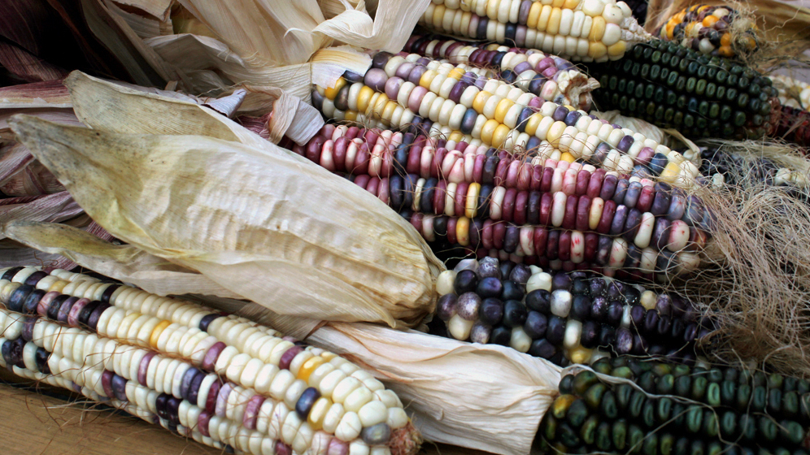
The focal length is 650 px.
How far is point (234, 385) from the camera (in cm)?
19.4
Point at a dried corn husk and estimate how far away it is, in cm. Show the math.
Position in the image: (245, 222)
Edge pixels: (10, 121), (433, 293)
Size in pixels = sqrt((433 - 10)**2 + (293 - 121)**2) = 457 px
Actual size ~ 14.2 cm
Depth = focal length * actual size / size in pixels = 650 * 14.2 / 457 = 20.2 cm
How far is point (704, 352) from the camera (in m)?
0.205
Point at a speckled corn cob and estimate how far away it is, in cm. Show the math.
Position in the image: (488, 114)
Edge pixels: (319, 88), (693, 169)
Size in pixels = sqrt((693 - 319)**2 + (169 - 88)**2) = 383 px
Actual size ~ 14.9 cm
Depth = focal length * actual size / size in pixels = 650 * 14.9 / 383 = 25.3 cm
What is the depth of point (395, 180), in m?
0.237
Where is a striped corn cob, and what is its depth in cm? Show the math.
Position in the image: (524, 205)
Edge pixels: (296, 149), (703, 244)
Size in pixels = sqrt((703 - 296)**2 + (244 - 149)**2) = 418 px
Actual size ~ 14.3 cm
Depth = focal length * actual size / size in pixels = 650 * 14.3 / 418 = 22.2 cm
